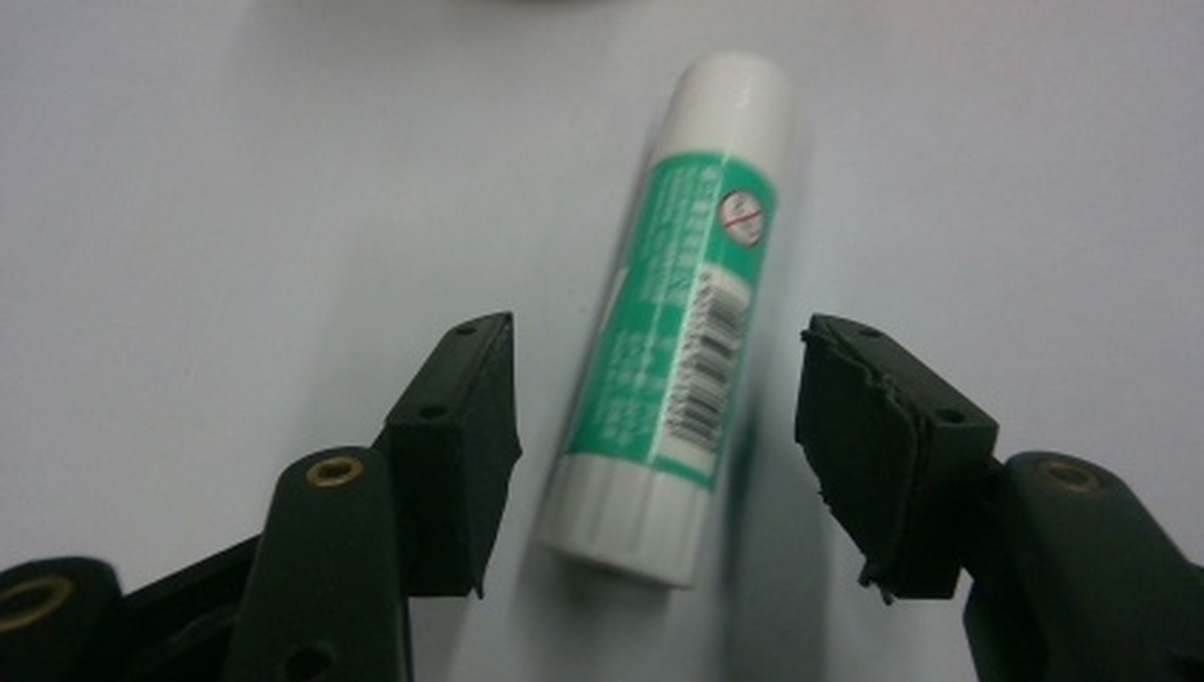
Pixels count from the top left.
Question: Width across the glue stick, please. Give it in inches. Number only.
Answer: 0.9

